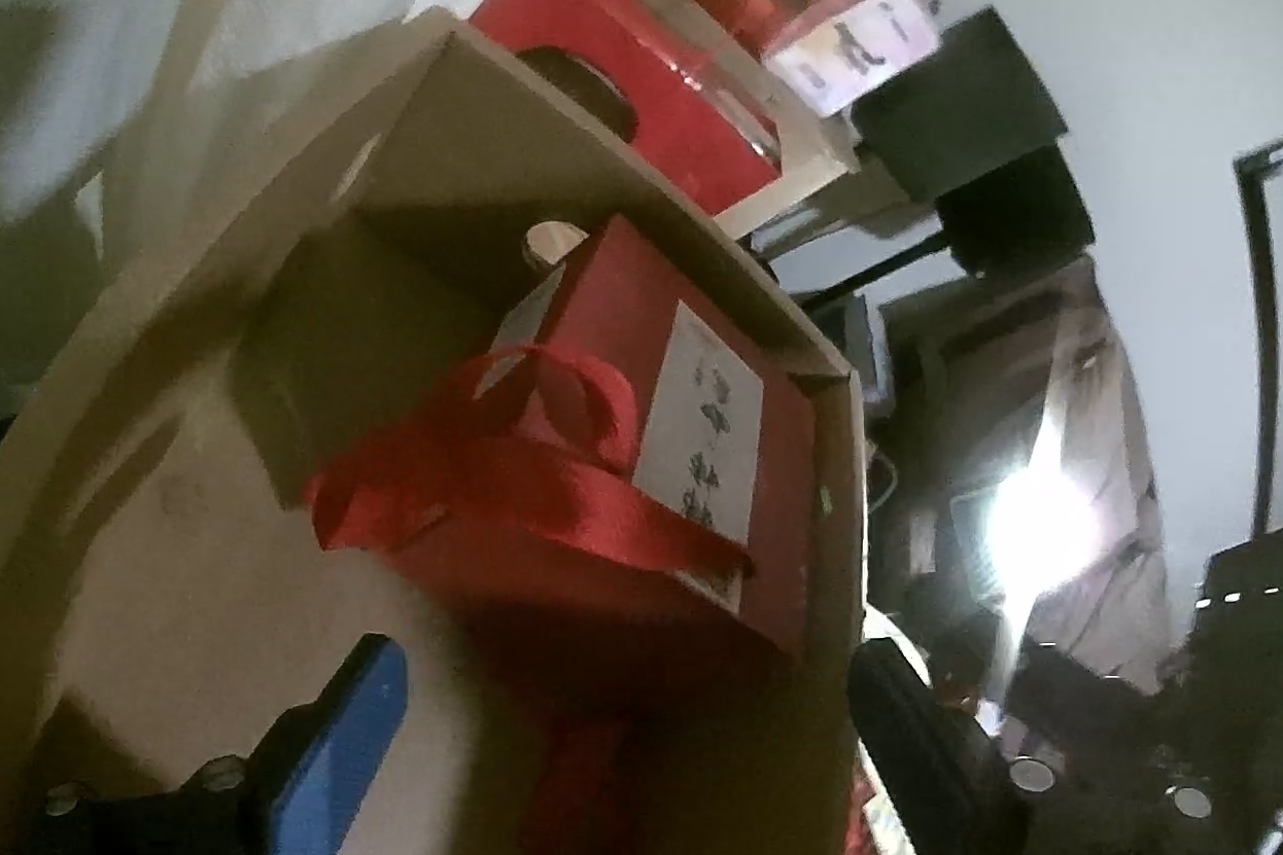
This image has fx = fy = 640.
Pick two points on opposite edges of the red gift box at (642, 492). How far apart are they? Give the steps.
Actual span ≈ 15.8 cm
Edges: (475, 640), (781, 370)
Apparent span = √((781 − 475)² + (640 − 370)²) = 408 px
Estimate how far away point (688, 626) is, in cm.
18.9
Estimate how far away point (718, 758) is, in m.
0.221
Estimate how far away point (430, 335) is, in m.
0.256
